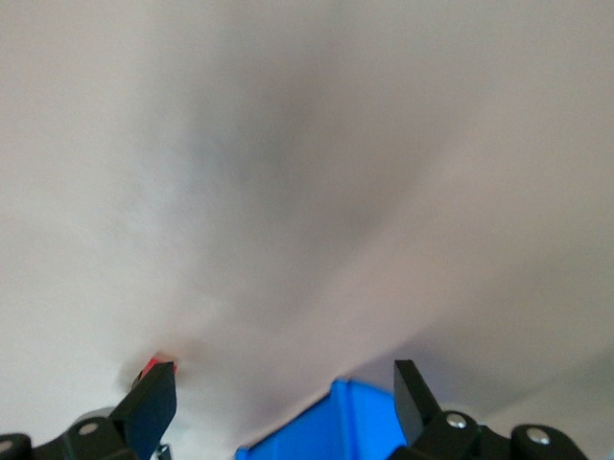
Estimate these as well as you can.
<question>Left or right: where is the blue bin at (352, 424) relative to the jaws? Reply in plain English.</question>
<answer>Right for the blue bin.</answer>
<question>How far forward must the end effector still travel before its fingertips come level with the blue bin? Roughly is fine. Reply in plain English.</question>
<answer>289 mm from the fingertips.</answer>
